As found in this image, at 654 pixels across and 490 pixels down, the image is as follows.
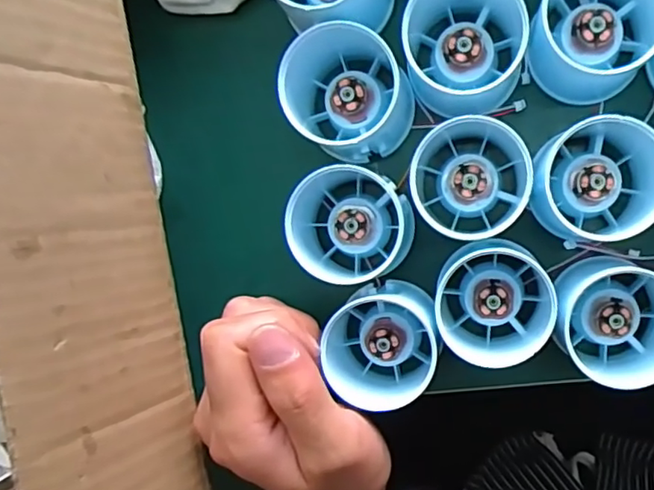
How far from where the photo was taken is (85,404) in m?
0.228

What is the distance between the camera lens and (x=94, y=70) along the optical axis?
25.4 centimetres

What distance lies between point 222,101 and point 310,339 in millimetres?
147

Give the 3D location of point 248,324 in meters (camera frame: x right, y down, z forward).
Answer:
(-0.030, 0.032, 0.238)

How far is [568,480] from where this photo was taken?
428 mm

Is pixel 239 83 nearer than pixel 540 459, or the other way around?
pixel 239 83

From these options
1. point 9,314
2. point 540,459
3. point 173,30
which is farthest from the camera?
point 540,459

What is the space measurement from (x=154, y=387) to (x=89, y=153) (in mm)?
99

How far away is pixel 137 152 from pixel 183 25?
3.37 inches

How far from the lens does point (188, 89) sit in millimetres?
322

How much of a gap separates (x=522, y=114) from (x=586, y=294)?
0.307 feet

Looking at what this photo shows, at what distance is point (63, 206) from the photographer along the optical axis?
0.765 feet

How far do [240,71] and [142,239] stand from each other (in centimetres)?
11.2

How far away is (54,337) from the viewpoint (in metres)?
0.222

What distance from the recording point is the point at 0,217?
21.5 centimetres

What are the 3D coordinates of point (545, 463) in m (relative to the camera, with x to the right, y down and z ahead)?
(0.177, 0.177, 0.438)

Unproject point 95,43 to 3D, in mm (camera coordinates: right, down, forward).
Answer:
(-92, -81, 257)

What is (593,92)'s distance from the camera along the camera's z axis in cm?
26.8

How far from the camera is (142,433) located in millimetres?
246

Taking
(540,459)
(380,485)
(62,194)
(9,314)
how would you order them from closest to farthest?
(9,314), (62,194), (380,485), (540,459)

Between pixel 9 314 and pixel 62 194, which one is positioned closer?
pixel 9 314

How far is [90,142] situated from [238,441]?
13.2cm

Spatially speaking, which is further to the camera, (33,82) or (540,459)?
(540,459)
